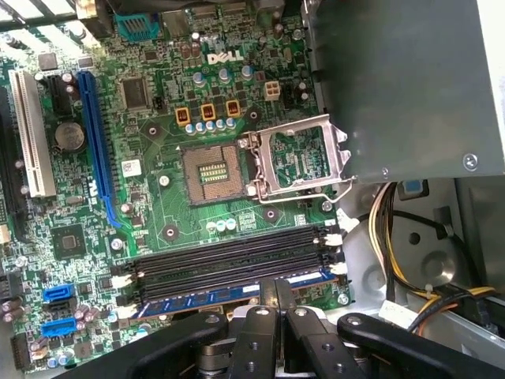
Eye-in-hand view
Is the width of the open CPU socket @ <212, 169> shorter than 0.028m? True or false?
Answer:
False.
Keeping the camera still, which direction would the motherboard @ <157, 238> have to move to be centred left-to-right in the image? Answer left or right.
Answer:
Right.
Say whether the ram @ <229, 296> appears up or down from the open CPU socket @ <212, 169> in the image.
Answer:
Down.
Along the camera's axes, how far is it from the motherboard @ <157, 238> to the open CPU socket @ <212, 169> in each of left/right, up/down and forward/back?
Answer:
Right by 0.040m, then up by 0.050m, then forward by 0.002m.
